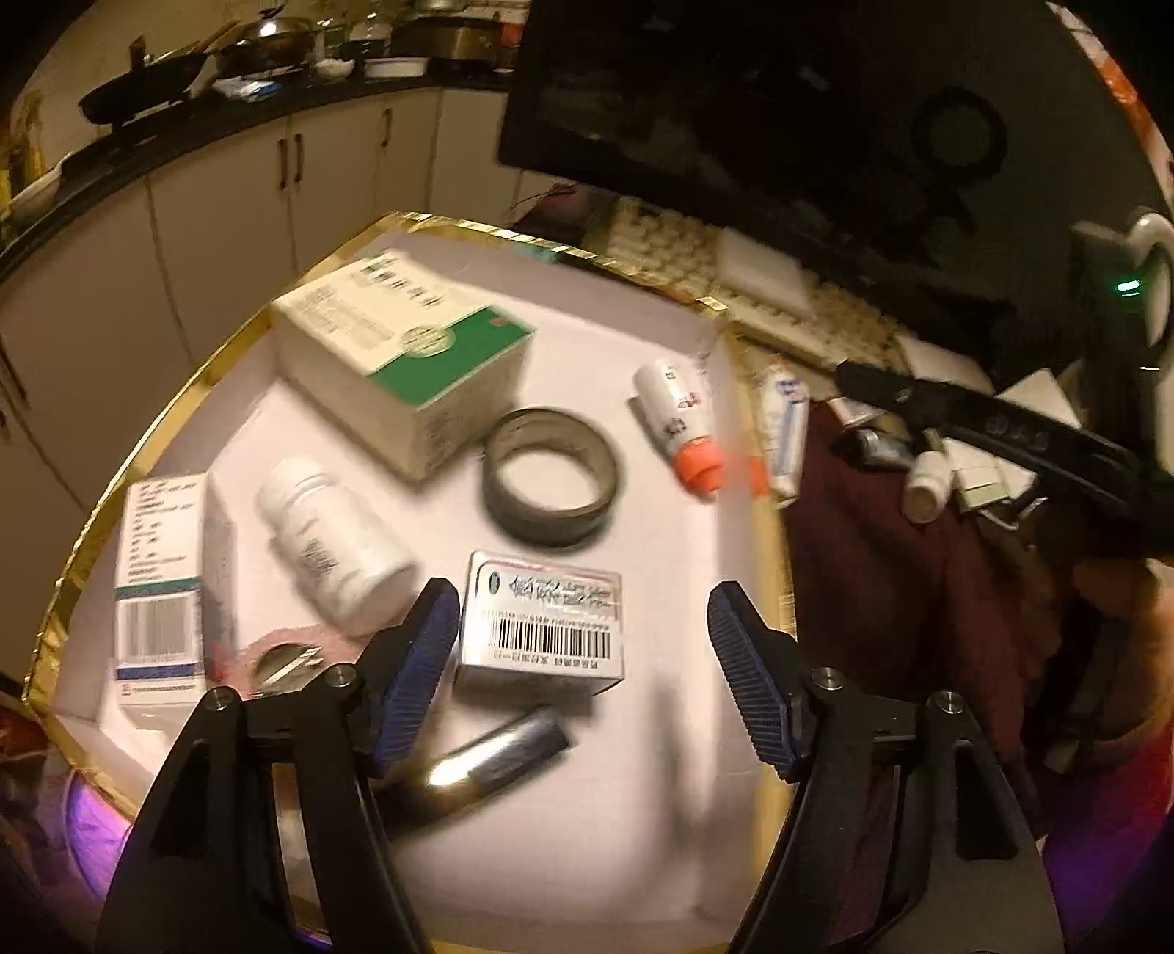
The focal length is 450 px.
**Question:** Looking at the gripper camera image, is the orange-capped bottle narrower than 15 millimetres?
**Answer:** No.

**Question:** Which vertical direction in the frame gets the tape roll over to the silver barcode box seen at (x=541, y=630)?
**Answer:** Down.

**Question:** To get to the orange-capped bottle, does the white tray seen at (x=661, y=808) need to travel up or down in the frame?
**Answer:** Up.

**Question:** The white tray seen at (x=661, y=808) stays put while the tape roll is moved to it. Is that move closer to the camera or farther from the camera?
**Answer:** Closer.

